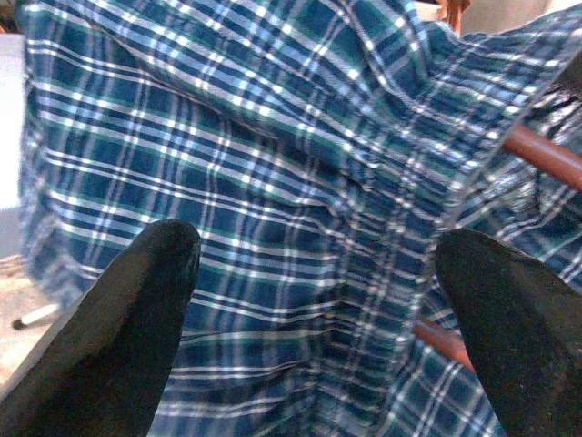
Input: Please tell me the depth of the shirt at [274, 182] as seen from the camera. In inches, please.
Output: 5.6 in
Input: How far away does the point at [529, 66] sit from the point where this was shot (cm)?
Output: 11.6 cm
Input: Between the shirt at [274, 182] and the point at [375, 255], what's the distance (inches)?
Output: 1.8 in
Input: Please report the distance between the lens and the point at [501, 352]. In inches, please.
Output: 2.8 in
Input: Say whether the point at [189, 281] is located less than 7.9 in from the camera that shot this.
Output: Yes
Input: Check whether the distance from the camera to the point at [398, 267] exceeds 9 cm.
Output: Yes
